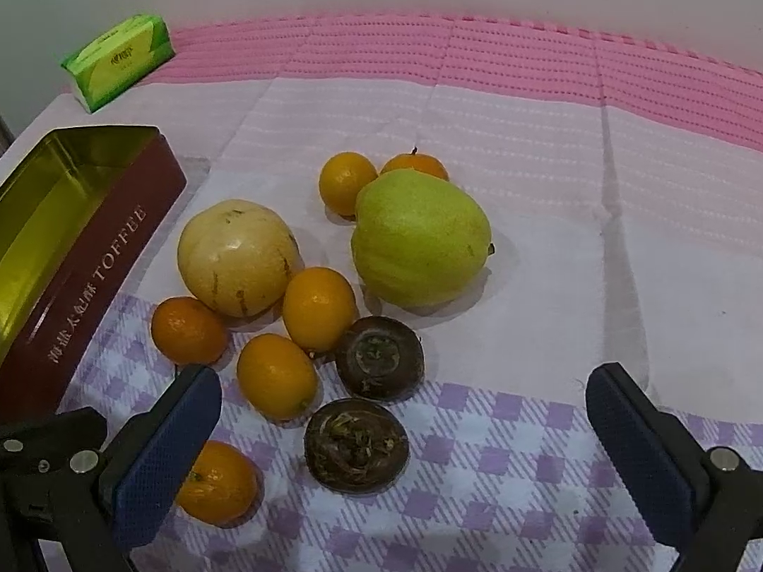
If the green tissue pack and the green pear-like fruit at x=420, y=238 were packed in a box in reverse order from how the photo shows them, which side would the green pear-like fruit at x=420, y=238 be on, left or right?

left

Starting your eye at the green tissue pack in the image and moving it to the green pear-like fruit at x=420, y=238, does your gaze move right or left?

right

To carry the dark brown round fruit at x=380, y=362 over to the pale yellow round fruit at x=239, y=257, should the arm head toward the left side of the frame?

yes

A gripper sweeps horizontally across the image from the left edge to the right edge. Which does it pass first, the dark brown round fruit at x=380, y=362 or the pale yellow round fruit at x=239, y=257?

the pale yellow round fruit

